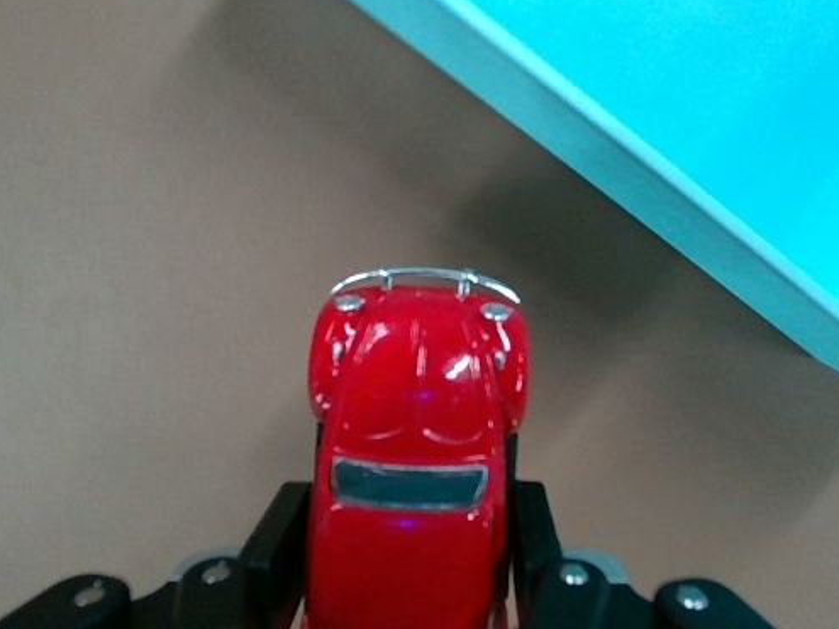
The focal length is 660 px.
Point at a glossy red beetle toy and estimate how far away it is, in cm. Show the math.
Pixel: (417, 365)
Edge pixels: (316, 473), (507, 481)
Apparent span = √((507 − 316)² + (481 − 473)²) = 191 px
Actual span ≈ 3.6 cm
Depth = focal length × actual span ÷ apparent span = 660 × 3.6 ÷ 191 = 12.4 cm
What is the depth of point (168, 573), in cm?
25.3
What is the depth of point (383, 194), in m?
0.245
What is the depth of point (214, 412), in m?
0.246
